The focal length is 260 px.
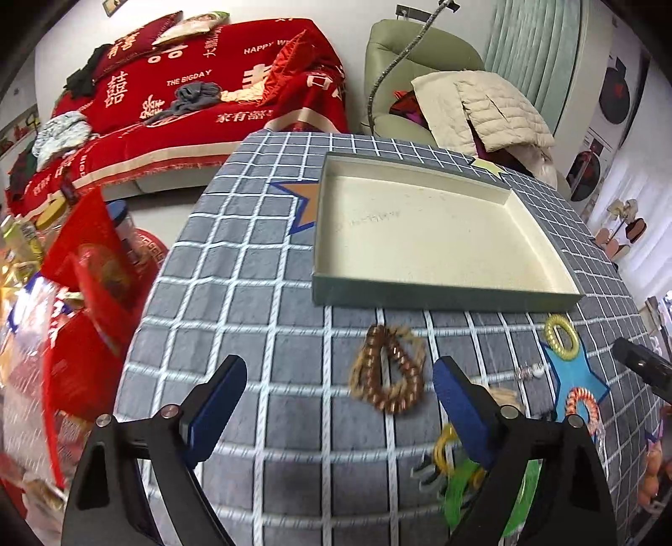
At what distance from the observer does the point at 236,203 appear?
0.872ft

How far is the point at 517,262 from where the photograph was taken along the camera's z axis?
0.827 ft

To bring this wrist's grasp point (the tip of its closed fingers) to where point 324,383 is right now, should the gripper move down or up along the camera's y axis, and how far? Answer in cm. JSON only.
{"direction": "down", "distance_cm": 2.7}

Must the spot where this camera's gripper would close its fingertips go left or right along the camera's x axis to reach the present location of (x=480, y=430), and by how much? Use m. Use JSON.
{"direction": "right", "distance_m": 0.044}

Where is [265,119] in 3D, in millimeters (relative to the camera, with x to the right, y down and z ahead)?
(-282, -643, 814)

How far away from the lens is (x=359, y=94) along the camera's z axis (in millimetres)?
1295

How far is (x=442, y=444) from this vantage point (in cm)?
13.2

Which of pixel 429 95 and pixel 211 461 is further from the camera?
pixel 429 95

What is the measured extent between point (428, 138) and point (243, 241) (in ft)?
2.255

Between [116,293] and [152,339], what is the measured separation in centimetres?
30.1

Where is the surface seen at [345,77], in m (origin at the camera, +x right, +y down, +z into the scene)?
(0.040, -1.298, 1.221)

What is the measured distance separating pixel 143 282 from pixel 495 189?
66.8 cm

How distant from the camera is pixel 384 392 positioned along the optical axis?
150 millimetres

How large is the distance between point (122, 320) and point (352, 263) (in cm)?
32.4

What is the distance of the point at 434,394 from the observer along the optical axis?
0.158 metres

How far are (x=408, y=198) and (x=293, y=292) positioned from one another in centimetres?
19.4

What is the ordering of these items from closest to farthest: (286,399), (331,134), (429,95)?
(286,399)
(331,134)
(429,95)

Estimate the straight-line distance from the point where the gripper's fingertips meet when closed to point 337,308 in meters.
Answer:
0.067

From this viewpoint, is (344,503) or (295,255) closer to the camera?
(344,503)

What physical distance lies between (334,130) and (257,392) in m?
0.924

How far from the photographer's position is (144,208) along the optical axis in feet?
3.549

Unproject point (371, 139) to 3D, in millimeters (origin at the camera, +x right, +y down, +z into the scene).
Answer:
(61, -279, 430)

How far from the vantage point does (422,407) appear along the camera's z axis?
15.2 cm

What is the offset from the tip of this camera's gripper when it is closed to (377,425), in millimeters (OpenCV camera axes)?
(24, 51, 13)

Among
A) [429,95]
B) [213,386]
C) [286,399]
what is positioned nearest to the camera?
[213,386]

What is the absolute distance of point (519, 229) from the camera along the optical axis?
0.303 metres

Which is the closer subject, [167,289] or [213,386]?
[213,386]
